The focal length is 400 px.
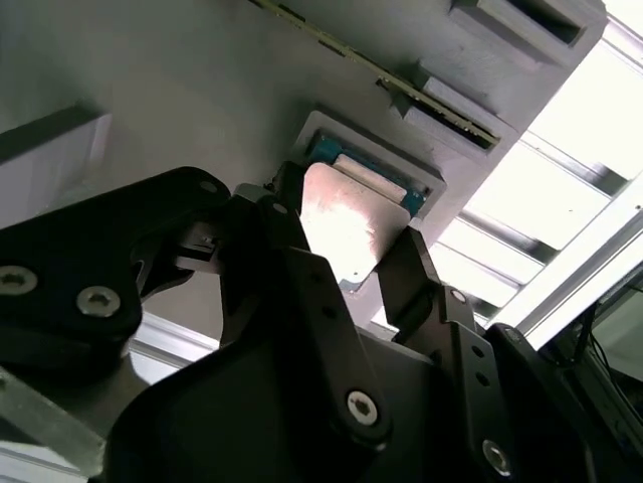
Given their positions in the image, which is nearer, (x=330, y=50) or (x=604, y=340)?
(x=330, y=50)

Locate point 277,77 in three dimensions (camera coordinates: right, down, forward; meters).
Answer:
(-0.015, -0.058, 0.144)

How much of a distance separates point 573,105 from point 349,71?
0.09 metres

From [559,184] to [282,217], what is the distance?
0.411ft

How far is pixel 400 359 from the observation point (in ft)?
0.29

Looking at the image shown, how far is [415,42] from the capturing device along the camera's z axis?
0.447 feet

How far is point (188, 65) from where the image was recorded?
14.3cm

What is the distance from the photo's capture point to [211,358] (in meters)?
0.07

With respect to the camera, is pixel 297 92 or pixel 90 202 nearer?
pixel 90 202

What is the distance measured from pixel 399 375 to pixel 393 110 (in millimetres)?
100

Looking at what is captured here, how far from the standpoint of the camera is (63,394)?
2.36 inches

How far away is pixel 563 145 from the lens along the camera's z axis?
6.22 inches

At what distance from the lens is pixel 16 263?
0.07 meters

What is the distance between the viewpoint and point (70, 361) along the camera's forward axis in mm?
61

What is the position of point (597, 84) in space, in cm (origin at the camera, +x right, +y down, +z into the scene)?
(10.3, -5.7, 14.6)

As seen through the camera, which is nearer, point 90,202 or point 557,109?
point 90,202

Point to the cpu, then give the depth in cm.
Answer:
[347, 215], 14.9 cm

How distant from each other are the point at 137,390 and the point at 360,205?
3.94 inches
